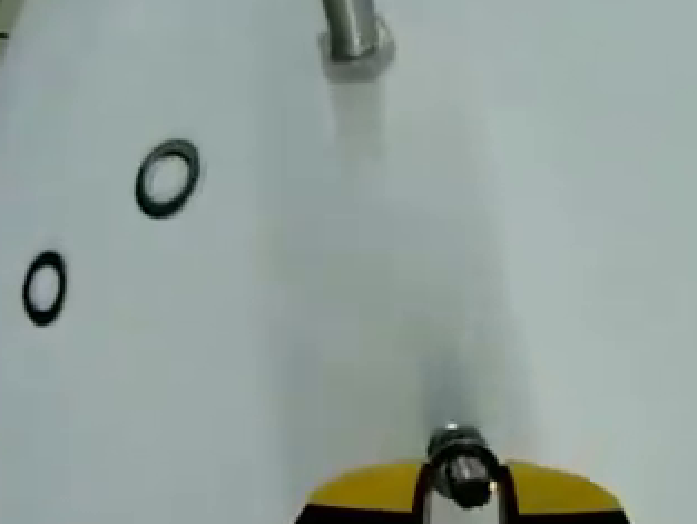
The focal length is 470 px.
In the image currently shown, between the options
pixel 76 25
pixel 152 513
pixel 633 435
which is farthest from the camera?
pixel 76 25

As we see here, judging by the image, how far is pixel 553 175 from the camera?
0.169 metres

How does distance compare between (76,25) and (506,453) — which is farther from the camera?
(76,25)

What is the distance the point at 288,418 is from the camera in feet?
0.541

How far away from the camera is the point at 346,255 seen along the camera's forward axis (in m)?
0.175

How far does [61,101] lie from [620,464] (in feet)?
1.053

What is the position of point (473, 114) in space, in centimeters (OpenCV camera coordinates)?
(4.9, -6.0, 18.0)

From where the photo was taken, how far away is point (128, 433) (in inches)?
6.84

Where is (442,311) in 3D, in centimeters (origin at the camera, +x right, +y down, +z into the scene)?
(3.3, 1.7, 16.4)

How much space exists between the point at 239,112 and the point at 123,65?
3.44 inches

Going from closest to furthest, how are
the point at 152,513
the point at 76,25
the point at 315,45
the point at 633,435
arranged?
the point at 633,435 → the point at 152,513 → the point at 315,45 → the point at 76,25

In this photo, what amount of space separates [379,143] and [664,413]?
153mm

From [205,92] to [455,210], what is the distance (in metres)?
0.127

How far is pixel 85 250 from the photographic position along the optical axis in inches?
7.72

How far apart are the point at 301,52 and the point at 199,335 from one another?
12.9 cm

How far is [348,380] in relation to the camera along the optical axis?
164 millimetres

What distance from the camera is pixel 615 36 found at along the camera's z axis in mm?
180

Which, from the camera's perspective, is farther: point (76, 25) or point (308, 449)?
point (76, 25)

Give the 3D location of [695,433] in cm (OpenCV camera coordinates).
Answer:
(12.9, 6.8, 13.6)

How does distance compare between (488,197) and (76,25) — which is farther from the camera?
(76,25)

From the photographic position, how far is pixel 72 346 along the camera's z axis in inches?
7.36

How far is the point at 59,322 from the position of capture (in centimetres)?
19.1
